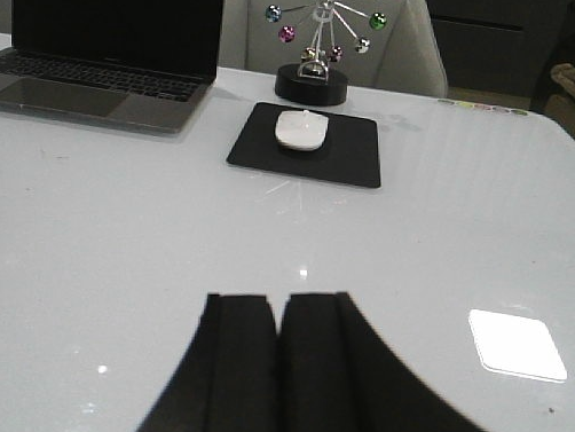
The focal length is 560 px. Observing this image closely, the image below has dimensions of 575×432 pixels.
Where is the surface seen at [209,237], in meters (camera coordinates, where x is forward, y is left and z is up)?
(0.463, 0.065, -0.018)

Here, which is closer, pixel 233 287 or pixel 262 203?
pixel 233 287

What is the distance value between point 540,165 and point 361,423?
69.6 centimetres

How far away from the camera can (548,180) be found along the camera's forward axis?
2.177ft

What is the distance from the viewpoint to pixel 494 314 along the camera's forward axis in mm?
430

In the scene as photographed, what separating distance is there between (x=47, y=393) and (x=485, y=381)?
26.2cm

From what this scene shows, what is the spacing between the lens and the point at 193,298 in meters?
0.396

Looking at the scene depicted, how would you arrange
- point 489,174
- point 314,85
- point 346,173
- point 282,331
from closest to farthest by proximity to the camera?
point 282,331
point 346,173
point 489,174
point 314,85

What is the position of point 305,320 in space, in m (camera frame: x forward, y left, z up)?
(0.107, -0.003, -0.019)

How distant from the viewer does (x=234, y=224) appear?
19.19 inches

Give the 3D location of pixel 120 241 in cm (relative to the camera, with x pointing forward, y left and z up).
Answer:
(44.3, 13.1, -2.0)

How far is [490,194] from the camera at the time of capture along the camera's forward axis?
2.005 feet

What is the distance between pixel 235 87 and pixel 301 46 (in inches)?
11.84

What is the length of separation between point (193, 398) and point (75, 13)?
2.676ft

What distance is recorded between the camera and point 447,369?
374 mm

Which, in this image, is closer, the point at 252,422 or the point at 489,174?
the point at 252,422

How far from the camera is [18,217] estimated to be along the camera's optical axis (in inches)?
17.74

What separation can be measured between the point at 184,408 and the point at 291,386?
0.018 metres

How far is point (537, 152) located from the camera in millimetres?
738

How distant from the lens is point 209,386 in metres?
0.086

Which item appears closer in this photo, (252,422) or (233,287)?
(252,422)

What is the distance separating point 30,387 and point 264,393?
0.276 metres

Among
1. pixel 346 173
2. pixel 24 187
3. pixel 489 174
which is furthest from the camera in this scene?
pixel 489 174
